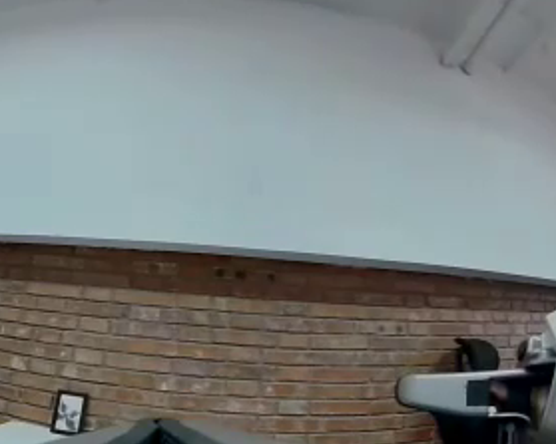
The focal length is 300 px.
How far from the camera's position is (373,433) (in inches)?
39.90

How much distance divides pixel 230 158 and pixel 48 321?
0.918 metres

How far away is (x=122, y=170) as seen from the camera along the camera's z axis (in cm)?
99.4

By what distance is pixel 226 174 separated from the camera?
110.0cm

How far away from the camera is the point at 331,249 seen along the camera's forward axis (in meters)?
1.098

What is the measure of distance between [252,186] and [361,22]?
1.446m

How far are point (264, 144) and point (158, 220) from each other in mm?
514

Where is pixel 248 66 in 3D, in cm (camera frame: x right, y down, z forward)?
(-9.9, -72.5, 138.0)

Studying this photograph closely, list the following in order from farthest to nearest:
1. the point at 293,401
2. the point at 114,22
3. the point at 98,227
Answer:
the point at 114,22 > the point at 293,401 > the point at 98,227

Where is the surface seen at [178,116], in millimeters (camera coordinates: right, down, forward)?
(-375, -439, 1159)

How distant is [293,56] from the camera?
4.888ft

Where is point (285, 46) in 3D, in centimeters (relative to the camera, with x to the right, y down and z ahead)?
(8.9, -88.4, 151.4)

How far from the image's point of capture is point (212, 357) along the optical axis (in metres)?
0.948

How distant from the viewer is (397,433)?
104.1 centimetres

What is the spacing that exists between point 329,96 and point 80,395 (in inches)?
62.70

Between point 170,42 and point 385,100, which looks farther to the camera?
point 385,100

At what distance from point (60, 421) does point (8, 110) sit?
1.367 m

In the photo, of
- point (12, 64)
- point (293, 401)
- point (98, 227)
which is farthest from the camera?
point (12, 64)

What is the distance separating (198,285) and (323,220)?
507 millimetres

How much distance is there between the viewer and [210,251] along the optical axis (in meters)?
1.010

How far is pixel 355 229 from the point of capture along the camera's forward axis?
3.809 ft

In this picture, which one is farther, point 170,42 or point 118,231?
point 170,42

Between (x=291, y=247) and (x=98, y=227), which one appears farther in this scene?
(x=291, y=247)
